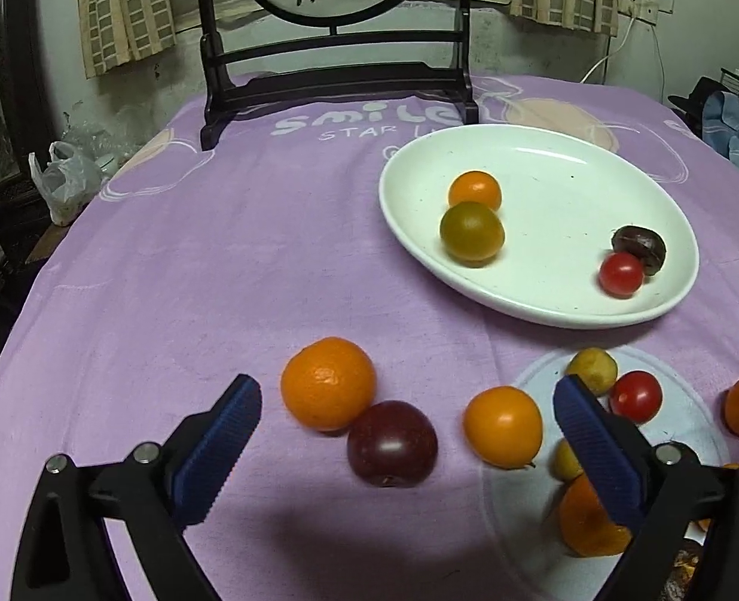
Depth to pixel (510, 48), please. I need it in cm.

85.9cm

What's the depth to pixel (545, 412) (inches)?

6.7in

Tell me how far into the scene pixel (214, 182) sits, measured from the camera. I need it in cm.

33.3cm

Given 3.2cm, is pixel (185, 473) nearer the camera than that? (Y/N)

N

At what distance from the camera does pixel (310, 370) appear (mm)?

154mm

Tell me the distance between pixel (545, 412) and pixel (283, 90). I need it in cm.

48.1cm

